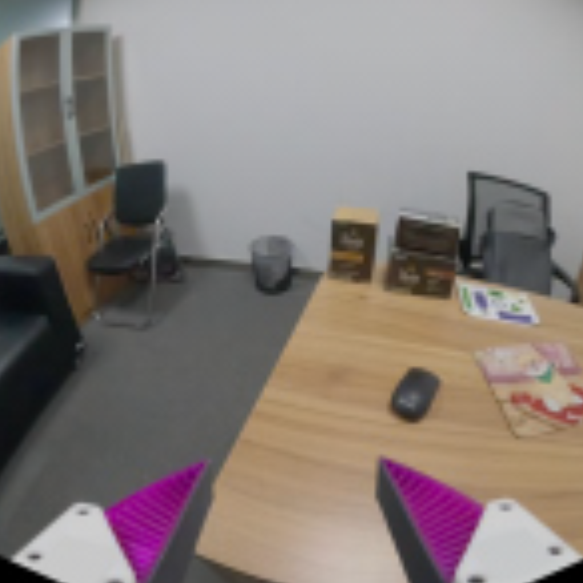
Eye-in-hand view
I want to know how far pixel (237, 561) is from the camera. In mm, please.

303 mm

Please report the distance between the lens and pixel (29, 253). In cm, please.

152.3 cm

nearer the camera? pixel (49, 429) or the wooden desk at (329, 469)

the wooden desk at (329, 469)

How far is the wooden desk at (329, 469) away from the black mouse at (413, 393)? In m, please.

0.164 m

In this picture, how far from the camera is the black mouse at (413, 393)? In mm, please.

468 mm

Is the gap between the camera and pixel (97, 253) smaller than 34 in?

no

